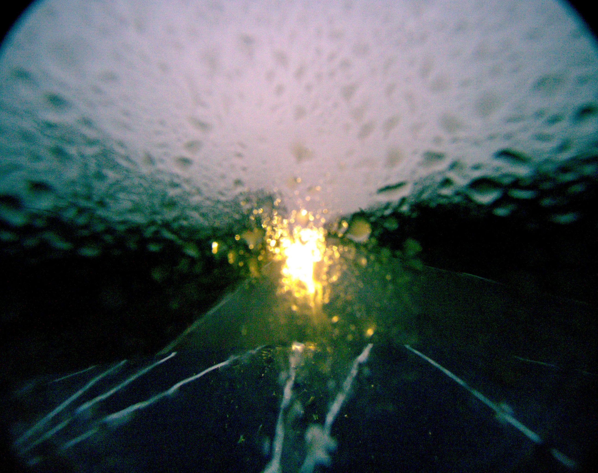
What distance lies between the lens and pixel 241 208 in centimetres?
6425

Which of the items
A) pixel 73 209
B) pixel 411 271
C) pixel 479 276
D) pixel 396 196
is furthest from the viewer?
pixel 73 209

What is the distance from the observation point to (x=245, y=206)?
5754 centimetres

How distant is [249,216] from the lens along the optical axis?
6123cm

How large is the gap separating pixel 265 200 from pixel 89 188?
4311cm

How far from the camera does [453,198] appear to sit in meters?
16.5

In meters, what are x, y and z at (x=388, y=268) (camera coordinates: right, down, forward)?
(4.32, 1.45, 10.23)

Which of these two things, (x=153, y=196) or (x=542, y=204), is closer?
(x=542, y=204)

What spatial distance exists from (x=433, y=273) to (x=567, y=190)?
790 cm

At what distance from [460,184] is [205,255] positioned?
62.1ft

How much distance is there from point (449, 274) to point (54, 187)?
1716 inches

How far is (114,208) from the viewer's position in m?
28.1

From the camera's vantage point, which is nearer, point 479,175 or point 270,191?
point 479,175

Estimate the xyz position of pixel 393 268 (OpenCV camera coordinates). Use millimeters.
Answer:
(4502, 1446, 10165)

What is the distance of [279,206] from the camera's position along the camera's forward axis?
2614 inches

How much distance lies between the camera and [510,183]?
11980mm

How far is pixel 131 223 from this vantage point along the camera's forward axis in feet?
110

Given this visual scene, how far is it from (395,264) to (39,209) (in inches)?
1650

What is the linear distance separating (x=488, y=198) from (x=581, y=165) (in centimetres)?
345

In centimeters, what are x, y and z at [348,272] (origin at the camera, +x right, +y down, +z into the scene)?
(217, 151, 952)

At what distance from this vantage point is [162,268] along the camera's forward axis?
952cm

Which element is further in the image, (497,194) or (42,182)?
(42,182)

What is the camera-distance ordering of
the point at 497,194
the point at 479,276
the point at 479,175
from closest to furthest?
the point at 479,276 < the point at 497,194 < the point at 479,175
